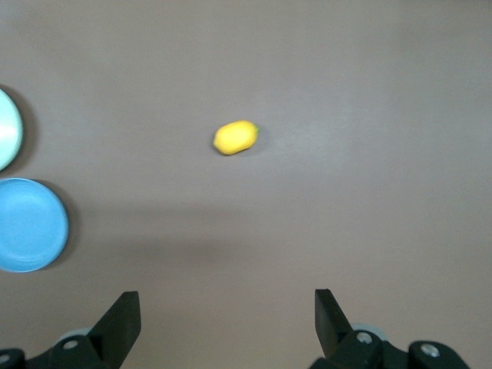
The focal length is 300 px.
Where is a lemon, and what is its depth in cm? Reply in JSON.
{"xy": [235, 137], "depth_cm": 57.0}
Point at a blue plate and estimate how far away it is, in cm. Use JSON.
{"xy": [31, 224], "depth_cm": 62.9}
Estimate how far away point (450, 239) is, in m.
0.628
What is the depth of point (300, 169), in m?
0.622
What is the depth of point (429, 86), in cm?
60.7
